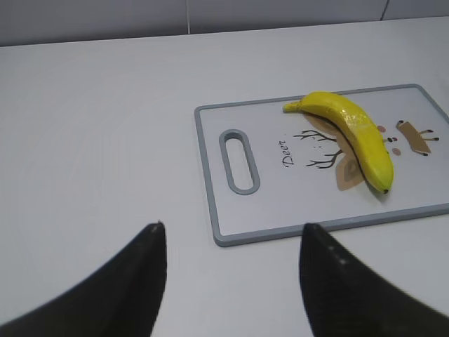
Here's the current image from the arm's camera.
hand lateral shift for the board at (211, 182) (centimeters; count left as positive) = +2.2
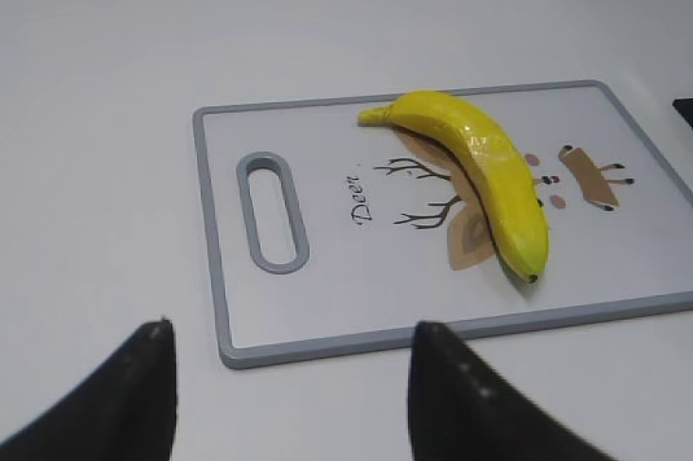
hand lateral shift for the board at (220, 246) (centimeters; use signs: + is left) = +4.4
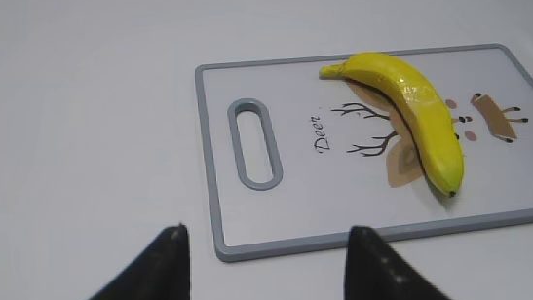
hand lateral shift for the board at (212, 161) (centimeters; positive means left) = +4.5
